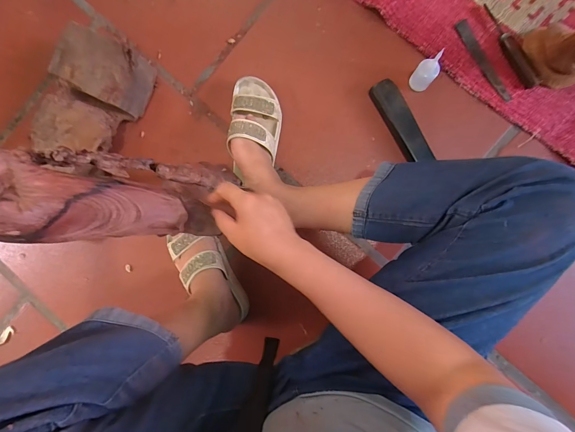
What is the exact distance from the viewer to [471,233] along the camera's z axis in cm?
32.9

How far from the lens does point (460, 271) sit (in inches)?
12.86

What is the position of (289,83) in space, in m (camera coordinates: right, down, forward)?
(0.003, -0.250, 0.556)

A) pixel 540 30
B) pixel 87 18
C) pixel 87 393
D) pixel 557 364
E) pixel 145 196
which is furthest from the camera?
pixel 557 364

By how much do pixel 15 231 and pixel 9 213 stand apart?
0.055 ft

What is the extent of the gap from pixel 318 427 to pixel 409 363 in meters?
0.11

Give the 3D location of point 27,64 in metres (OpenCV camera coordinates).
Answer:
(-0.533, -0.312, 0.605)

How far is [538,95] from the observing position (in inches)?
20.57

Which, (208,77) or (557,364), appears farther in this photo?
(557,364)

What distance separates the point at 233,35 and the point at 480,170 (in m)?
0.50

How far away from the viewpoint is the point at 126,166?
0.32 meters

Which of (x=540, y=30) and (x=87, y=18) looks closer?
(x=540, y=30)

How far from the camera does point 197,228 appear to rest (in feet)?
1.35

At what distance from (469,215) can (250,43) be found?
0.49 metres

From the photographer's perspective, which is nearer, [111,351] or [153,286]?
[111,351]

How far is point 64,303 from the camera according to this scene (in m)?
0.60

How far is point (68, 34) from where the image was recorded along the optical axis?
0.49 meters

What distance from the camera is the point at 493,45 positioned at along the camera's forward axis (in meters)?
0.53

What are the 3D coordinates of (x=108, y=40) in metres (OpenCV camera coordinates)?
(-0.296, -0.290, 0.486)

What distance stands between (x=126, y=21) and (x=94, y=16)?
6.6 cm

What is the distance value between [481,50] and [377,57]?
18.3cm

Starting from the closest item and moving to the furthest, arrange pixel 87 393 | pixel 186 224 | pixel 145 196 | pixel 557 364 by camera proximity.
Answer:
pixel 87 393 → pixel 145 196 → pixel 186 224 → pixel 557 364

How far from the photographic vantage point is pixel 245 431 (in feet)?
0.95
